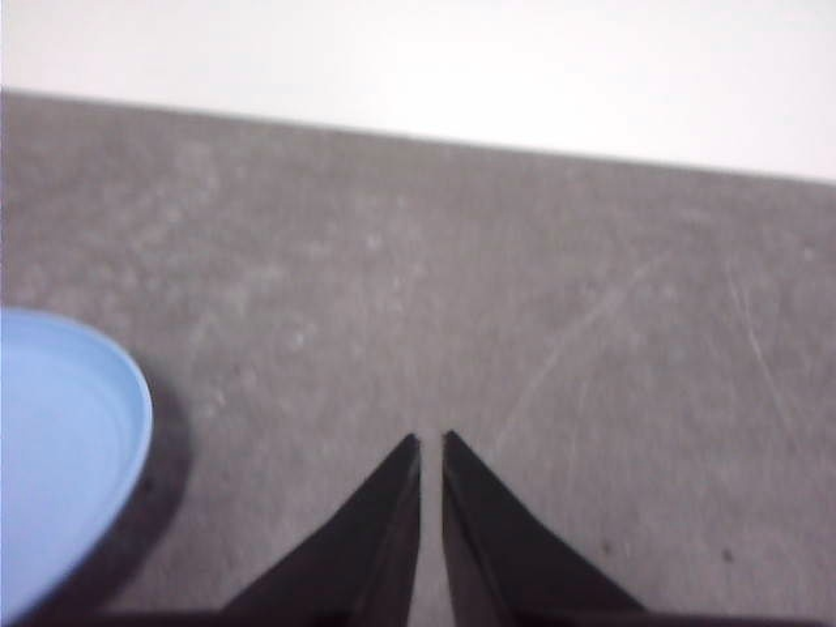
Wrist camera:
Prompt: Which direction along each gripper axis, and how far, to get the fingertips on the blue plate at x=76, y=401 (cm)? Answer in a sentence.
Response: Go 16.4cm to the left, 6.6cm down and 13.7cm forward.

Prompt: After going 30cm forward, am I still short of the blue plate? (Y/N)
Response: N

